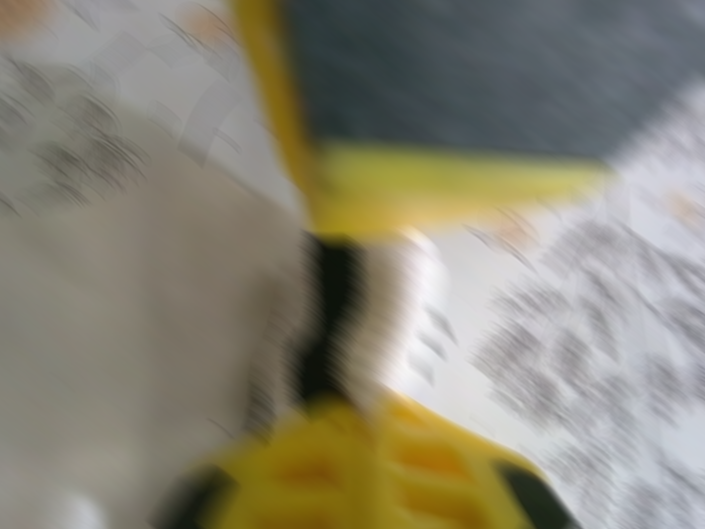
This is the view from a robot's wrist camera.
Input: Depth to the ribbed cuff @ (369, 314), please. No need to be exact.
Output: 9 cm
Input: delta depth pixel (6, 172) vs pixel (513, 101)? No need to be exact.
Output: 8 cm
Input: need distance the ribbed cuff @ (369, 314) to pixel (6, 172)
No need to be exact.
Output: 11 cm
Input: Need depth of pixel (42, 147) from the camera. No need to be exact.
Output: 12 cm
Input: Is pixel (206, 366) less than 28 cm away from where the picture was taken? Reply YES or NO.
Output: YES
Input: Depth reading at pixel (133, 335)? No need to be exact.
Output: 11 cm
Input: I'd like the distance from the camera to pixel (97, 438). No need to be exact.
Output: 10 cm
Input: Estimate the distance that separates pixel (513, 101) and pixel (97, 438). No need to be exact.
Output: 12 cm
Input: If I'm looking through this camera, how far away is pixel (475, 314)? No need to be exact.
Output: 13 cm
